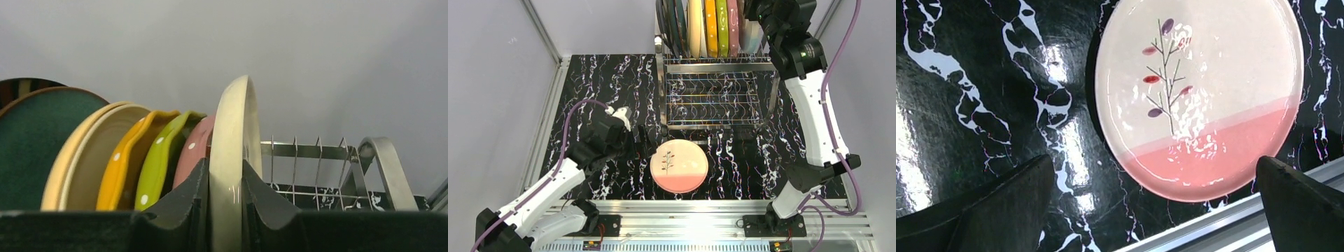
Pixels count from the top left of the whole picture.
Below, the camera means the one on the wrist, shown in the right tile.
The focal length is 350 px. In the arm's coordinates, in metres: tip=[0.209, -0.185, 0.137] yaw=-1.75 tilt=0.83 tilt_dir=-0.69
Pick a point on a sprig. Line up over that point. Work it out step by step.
Sprig: at (1168, 80)
Where the gripper would land: (1078, 117)
Gap right in the image ≈ 0.070 m
Gap up in the image ≈ 0.027 m
Image right, in the arm's axes = (cos(yaw), sin(yaw)) = (cos(-1.75), sin(-1.75)) = (-0.178, -0.984)
Image up, in the arm's axes = (-sin(yaw), cos(yaw)) = (0.984, -0.178)
Move = gap right × image right + gap up × image up = 0.070 × (-0.178, -0.984) + 0.027 × (0.984, -0.178) = (0.014, -0.074) m
Target = tip + move = (0.209, -0.185) + (0.014, -0.074) = (0.223, -0.259) m
Distance to move = √(0.014² + (-0.074)²) = 0.075 m
Lined up to begin with (within 0.02 m)? 0.075 ≥ 0.02, so no
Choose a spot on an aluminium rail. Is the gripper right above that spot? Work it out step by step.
Aluminium rail: at (1233, 249)
Where the gripper would land: (1078, 117)
Gap right in the image ≈ 0.157 m
Gap up in the image ≈ -0.149 m
Image right, in the arm's axes = (cos(yaw), sin(yaw)) = (cos(-1.75), sin(-1.75)) = (-0.178, -0.984)
Image up, in the arm's axes = (-sin(yaw), cos(yaw)) = (0.984, -0.178)
Move = gap right × image right + gap up × image up = 0.157 × (-0.178, -0.984) + (-0.149) × (0.984, -0.178) = (-0.175, -0.128) m
Target = tip + move = (0.209, -0.185) + (-0.175, -0.128) = (0.034, -0.313) m
Distance to move = √((-0.175)² + (-0.128)²) = 0.217 m
Lined up (within 0.02 m)? 0.217 ≥ 0.02, so no
